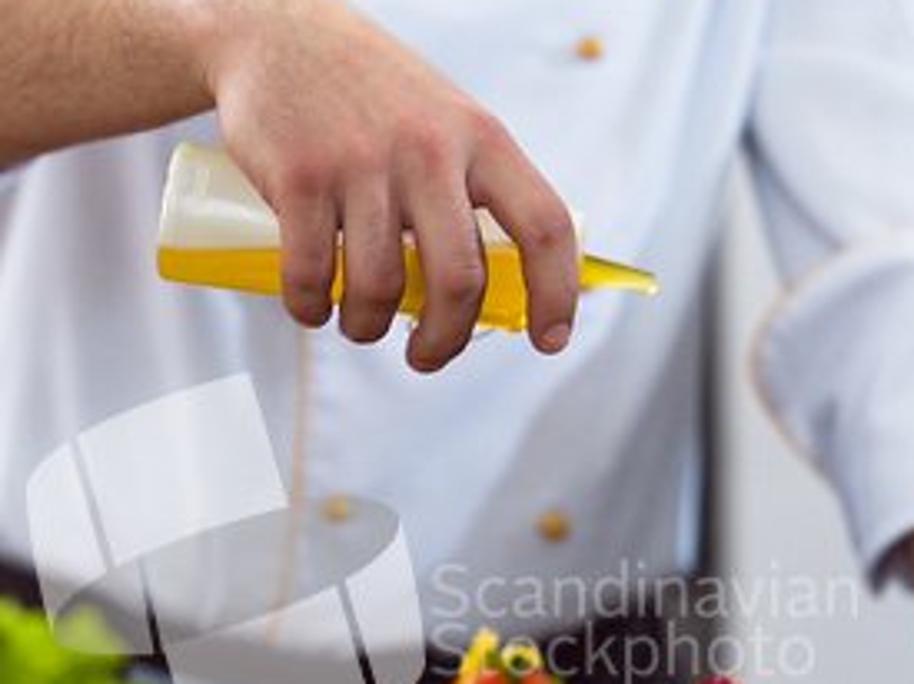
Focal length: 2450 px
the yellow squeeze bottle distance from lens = 983 millimeters
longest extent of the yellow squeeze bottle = 197 millimeters
